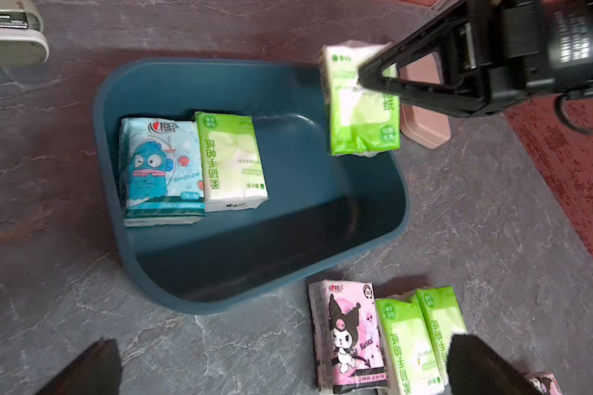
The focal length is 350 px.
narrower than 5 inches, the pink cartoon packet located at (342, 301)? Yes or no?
Yes
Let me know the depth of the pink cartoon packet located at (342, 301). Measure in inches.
10.8 inches
